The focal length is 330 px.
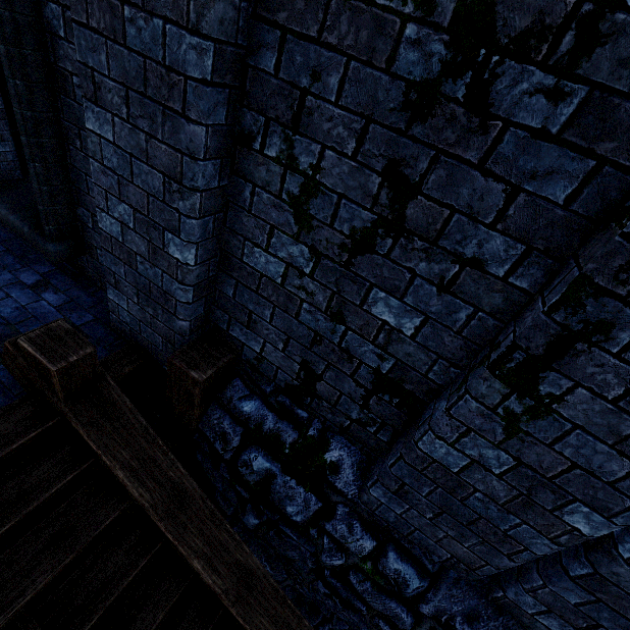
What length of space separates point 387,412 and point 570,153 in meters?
1.81

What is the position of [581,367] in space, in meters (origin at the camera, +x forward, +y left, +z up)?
(1.37, -1.11, -0.22)

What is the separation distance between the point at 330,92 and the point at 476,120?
71 centimetres

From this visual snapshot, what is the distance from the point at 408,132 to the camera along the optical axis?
155 centimetres

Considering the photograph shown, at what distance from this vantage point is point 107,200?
243 cm

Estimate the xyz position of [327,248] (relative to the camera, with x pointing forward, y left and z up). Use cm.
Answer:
(204, -8, 42)

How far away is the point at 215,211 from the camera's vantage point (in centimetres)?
224

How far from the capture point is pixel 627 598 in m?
1.78

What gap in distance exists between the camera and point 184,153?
74.1 inches

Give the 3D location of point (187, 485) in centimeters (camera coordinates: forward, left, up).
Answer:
(262, 104, -139)

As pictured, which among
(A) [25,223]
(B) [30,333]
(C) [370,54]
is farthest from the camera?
(A) [25,223]

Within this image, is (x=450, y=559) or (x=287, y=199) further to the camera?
(x=450, y=559)

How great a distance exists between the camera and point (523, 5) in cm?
120

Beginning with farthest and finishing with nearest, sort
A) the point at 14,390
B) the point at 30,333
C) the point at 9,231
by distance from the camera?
the point at 9,231
the point at 14,390
the point at 30,333

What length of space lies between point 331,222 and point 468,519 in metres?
2.07

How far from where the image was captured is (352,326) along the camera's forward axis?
222cm

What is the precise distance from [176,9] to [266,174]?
0.82 meters

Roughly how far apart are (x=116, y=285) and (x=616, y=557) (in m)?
3.90

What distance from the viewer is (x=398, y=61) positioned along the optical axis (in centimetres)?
145

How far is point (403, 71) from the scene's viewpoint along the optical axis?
1.46 m

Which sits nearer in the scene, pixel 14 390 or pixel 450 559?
pixel 450 559

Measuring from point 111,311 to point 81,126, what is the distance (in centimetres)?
160

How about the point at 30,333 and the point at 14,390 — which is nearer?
the point at 30,333
